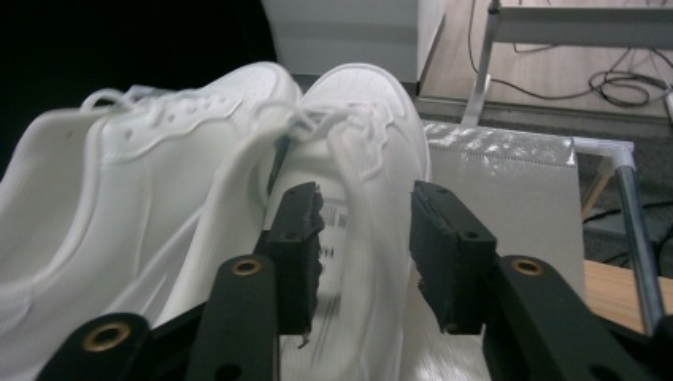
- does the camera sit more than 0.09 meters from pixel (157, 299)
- Yep
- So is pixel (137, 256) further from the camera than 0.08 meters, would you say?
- Yep
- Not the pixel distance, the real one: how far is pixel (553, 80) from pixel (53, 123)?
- Approximately 1.956 meters.
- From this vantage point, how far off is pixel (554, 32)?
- About 1.365 meters from the camera.
